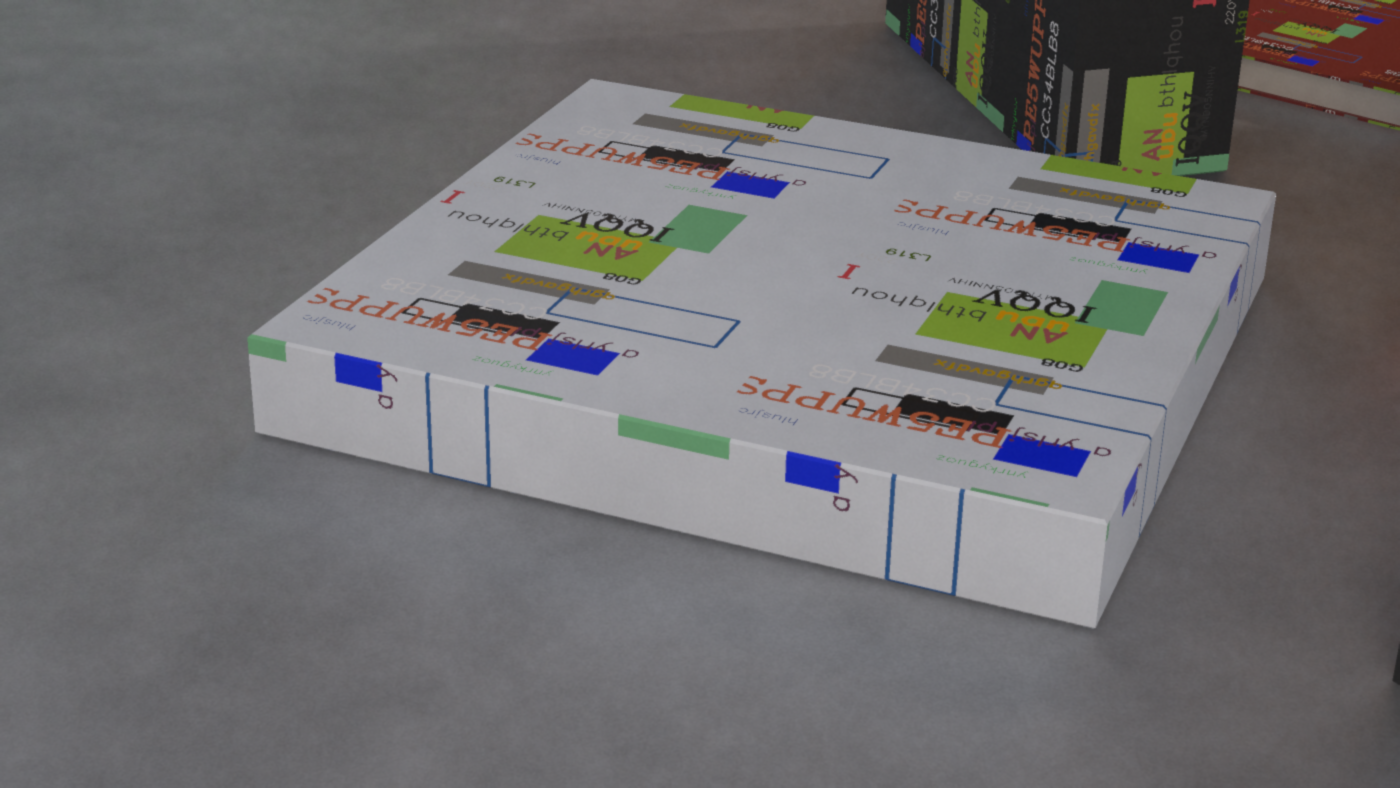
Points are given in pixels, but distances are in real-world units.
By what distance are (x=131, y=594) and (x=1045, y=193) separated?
0.938 feet

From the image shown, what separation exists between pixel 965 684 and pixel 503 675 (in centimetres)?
9.9

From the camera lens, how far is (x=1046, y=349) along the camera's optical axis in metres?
0.577

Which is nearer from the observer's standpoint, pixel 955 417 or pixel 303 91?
pixel 955 417

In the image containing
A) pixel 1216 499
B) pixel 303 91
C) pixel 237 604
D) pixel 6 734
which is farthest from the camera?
pixel 303 91

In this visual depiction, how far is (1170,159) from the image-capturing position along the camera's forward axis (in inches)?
29.36

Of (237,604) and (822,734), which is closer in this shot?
(822,734)

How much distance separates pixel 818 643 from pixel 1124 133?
285 mm

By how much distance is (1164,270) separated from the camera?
61.9 cm

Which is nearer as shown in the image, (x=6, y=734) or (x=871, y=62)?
(x=6, y=734)

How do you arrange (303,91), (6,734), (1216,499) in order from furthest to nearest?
(303,91) > (1216,499) > (6,734)

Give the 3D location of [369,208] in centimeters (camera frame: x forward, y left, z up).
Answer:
(71.7, 10.2, 5.7)

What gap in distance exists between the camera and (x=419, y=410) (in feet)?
1.856

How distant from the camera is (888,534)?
0.528 meters

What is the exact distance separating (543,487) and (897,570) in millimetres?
90

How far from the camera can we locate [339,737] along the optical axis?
478mm

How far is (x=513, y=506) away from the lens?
56.1cm

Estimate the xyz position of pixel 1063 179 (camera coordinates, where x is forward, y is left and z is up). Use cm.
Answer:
(67.3, -10.5, 6.2)

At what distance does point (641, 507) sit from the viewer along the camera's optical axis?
0.552 m

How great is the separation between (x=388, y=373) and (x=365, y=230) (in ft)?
0.483

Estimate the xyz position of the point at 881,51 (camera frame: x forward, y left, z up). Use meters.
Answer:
(0.850, -0.066, 0.125)

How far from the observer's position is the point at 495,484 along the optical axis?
1.859ft

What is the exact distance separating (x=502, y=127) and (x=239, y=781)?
356mm
